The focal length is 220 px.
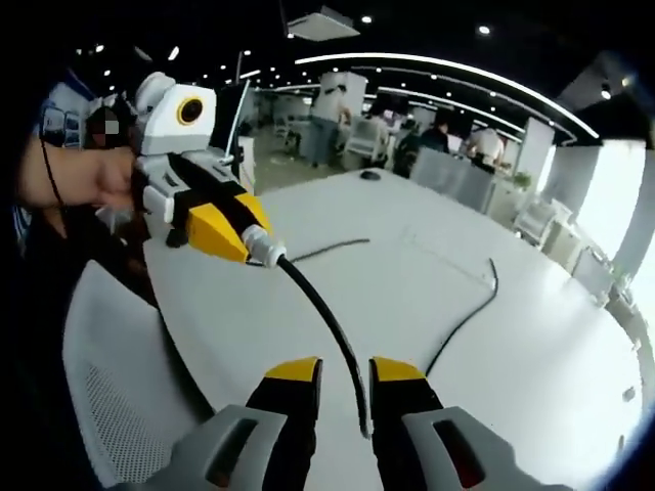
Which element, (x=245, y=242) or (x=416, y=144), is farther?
(x=416, y=144)

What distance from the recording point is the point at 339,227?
57.3cm

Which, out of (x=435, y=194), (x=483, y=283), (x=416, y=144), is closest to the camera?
(x=483, y=283)

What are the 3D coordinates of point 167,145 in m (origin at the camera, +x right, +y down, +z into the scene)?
(-0.140, -0.090, 0.120)

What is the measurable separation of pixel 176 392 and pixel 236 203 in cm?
27.2

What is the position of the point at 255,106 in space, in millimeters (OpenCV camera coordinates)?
(-1985, -3564, 4072)

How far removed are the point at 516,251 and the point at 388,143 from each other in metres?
2.684

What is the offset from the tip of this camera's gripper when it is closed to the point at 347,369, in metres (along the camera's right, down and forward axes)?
(0.010, 0.099, 0.147)

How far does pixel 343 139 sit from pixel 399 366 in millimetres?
3755

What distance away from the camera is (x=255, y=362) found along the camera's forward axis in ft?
0.844

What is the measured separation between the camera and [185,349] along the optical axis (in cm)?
24.1

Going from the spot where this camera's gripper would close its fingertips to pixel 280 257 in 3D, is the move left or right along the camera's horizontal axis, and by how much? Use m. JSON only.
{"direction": "left", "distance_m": 0.037}

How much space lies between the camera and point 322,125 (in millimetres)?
3065

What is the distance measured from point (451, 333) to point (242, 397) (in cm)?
35.5

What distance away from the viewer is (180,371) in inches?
8.56

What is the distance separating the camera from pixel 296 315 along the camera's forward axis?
334mm

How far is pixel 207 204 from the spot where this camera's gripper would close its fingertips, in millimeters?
133

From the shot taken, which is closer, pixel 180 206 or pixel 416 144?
pixel 180 206

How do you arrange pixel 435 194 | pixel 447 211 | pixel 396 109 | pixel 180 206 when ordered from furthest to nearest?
pixel 396 109 > pixel 435 194 > pixel 447 211 > pixel 180 206

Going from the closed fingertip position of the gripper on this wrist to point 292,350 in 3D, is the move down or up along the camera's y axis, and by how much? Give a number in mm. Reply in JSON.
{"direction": "down", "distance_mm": 76}

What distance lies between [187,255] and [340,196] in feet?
1.726

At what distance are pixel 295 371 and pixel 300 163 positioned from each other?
395.2cm

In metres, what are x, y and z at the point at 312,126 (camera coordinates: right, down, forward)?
(-0.413, -2.123, 3.131)

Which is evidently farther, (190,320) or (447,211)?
(447,211)

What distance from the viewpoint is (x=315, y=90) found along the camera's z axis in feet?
13.469

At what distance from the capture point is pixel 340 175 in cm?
95.8

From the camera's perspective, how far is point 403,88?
3940mm
